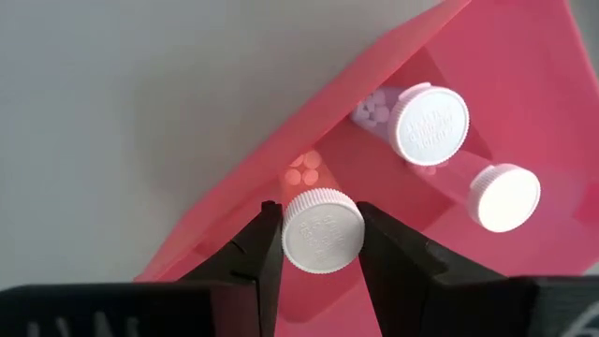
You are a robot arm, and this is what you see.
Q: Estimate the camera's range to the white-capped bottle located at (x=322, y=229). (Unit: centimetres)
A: approx. 9.4 cm
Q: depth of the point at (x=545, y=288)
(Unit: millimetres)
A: approx. 37 mm
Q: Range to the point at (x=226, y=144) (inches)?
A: approx. 6.3 in
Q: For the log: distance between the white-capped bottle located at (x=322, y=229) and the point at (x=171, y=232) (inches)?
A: approx. 4.3 in
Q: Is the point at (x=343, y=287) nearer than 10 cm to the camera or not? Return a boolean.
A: false
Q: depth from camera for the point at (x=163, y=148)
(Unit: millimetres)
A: approx. 155 mm
